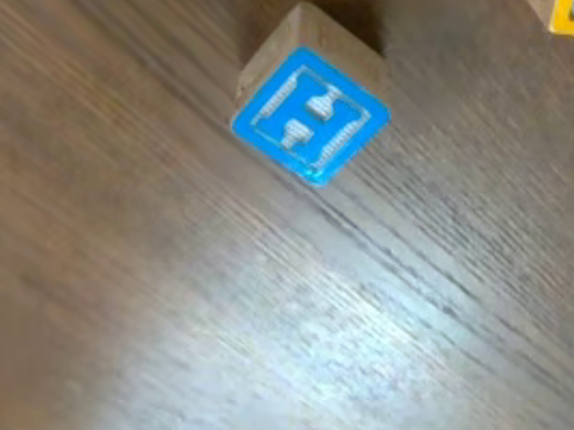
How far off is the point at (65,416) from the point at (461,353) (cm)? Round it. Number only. 17
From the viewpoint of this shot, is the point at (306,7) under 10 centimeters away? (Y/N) N.
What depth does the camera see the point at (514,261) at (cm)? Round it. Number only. 24
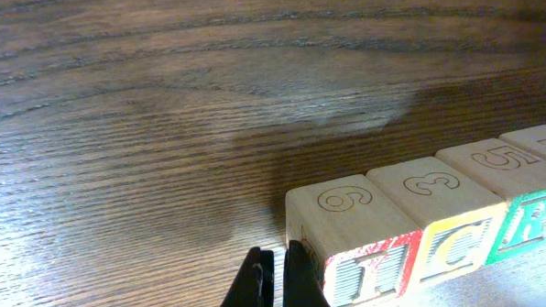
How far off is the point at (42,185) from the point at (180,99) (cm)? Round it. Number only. 4
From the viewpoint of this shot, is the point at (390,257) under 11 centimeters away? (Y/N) Y.
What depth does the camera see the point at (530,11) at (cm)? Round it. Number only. 10
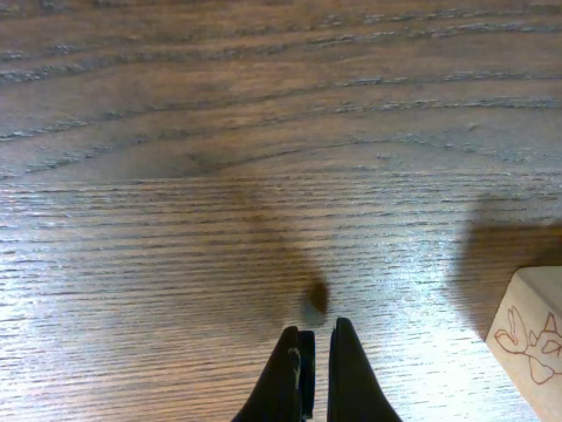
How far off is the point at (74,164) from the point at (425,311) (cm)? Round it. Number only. 9
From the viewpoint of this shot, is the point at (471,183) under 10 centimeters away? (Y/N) Y.
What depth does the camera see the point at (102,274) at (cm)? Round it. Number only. 9
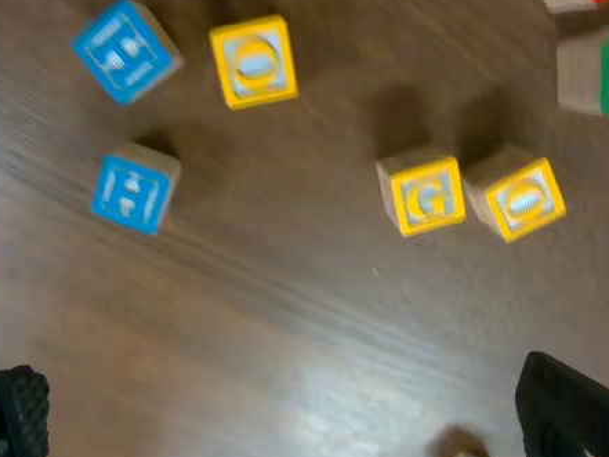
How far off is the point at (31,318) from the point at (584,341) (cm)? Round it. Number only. 34
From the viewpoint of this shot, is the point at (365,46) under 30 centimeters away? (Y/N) Y.
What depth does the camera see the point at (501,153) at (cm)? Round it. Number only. 23
